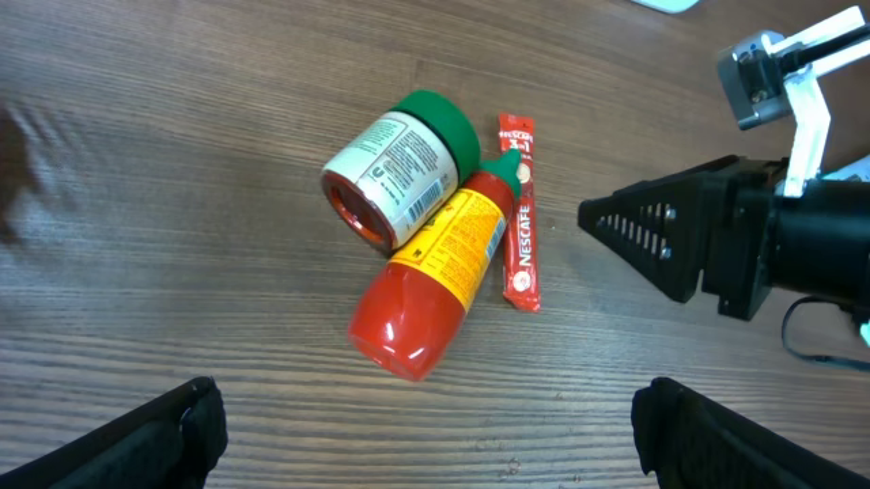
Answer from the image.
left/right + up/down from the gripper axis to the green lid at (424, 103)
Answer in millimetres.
left: 6 millimetres and up: 32 millimetres
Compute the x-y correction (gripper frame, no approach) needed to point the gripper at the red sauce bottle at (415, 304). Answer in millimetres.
left: 11 millimetres and down: 65 millimetres
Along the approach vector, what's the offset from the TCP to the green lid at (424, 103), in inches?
8.1 inches
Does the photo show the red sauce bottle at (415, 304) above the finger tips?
yes
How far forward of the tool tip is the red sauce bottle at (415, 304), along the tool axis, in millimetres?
134 millimetres
